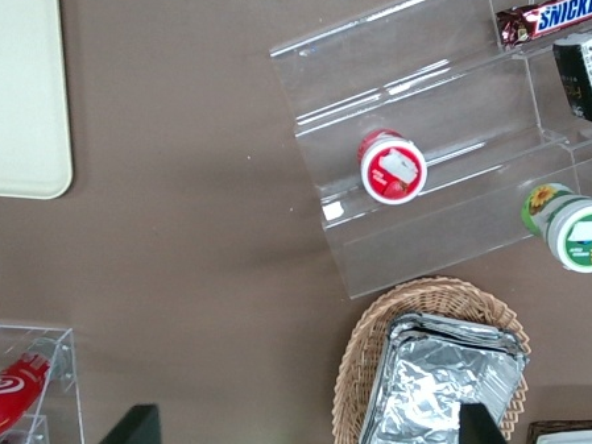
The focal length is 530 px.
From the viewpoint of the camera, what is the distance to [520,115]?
0.55 metres

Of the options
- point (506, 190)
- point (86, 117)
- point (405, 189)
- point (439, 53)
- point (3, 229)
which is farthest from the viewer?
point (3, 229)

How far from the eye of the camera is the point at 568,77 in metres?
0.43

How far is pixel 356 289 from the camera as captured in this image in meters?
0.52

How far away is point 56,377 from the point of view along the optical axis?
25.78 inches

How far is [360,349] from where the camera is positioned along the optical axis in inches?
24.02

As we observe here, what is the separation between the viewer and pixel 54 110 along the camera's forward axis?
571 millimetres

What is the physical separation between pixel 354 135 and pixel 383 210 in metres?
0.09

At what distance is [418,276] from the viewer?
546 millimetres

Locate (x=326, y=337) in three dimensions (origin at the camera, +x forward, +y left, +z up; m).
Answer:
(0.642, -0.038, -0.143)

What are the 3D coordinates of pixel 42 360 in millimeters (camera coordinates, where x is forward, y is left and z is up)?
(622, 282, -156)

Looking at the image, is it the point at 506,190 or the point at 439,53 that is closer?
the point at 506,190

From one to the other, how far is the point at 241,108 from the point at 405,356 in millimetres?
317

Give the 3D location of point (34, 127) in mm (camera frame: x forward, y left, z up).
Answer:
(578, 268, 98)

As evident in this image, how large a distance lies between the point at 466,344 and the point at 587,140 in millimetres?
242

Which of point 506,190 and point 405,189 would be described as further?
point 506,190

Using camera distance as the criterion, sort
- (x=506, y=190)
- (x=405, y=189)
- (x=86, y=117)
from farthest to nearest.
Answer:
(x=86, y=117) > (x=506, y=190) > (x=405, y=189)

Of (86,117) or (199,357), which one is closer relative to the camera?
(86,117)

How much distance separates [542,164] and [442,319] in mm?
198

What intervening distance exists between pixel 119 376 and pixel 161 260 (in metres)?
0.17

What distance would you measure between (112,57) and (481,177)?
406mm

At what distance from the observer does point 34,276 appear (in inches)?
25.05

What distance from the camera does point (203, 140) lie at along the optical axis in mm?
576
